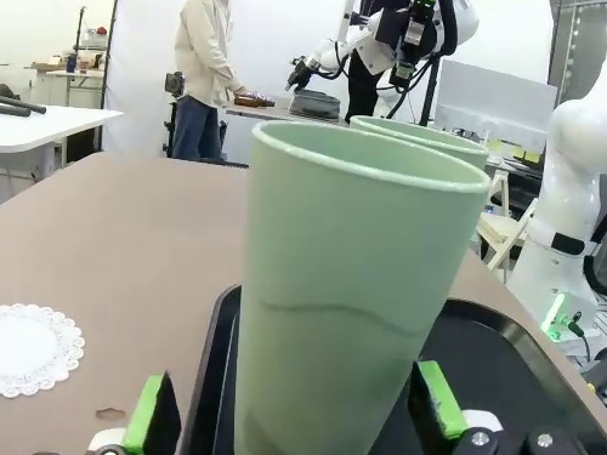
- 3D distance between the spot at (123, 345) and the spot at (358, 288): 20 cm
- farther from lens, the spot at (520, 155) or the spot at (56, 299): The spot at (520, 155)
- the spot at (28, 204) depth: 44 cm
